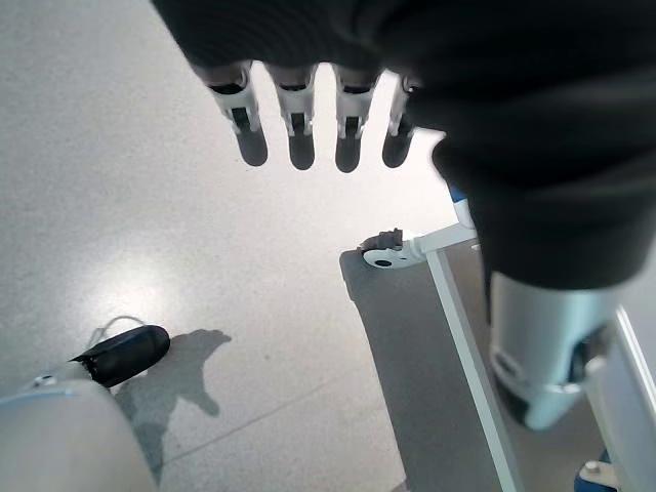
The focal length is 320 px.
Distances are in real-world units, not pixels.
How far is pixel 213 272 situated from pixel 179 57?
20.25 inches

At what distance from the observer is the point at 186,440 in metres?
0.534

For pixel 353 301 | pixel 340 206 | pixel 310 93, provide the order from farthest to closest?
pixel 340 206
pixel 353 301
pixel 310 93

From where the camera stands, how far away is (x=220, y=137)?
0.727 meters

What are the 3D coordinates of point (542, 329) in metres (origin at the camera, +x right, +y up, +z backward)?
(0.046, -0.014, -0.071)

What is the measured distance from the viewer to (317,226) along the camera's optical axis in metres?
0.800

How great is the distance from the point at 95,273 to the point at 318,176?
540 mm

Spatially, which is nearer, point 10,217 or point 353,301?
point 10,217

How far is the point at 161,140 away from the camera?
654mm

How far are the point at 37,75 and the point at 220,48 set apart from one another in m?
0.766

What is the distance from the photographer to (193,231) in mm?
637

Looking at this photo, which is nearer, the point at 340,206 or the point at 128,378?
the point at 128,378

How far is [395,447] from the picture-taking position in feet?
2.391

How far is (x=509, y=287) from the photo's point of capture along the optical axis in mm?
72

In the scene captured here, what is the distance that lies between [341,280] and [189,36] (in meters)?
0.720

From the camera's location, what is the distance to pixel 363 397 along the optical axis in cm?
72.5

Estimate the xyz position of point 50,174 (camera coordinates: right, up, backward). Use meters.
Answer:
(-0.486, 0.154, -0.541)

